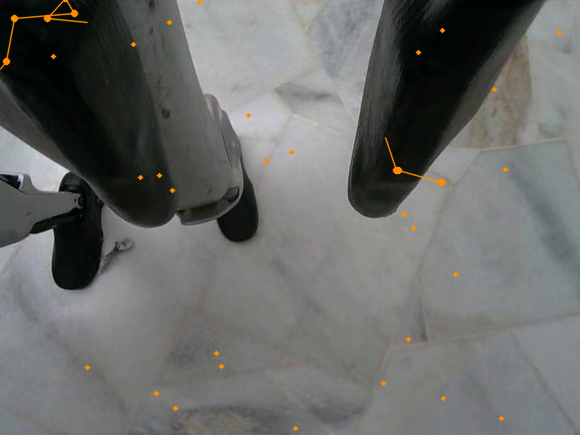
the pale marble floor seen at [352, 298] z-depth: 609 millimeters.
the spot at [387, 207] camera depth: 91 millimeters.
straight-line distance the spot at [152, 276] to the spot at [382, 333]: 383 millimeters.
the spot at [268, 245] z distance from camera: 616 millimeters.
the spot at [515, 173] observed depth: 655 millimeters.
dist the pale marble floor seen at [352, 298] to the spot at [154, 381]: 337 millimeters.
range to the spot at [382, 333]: 602 millimeters.
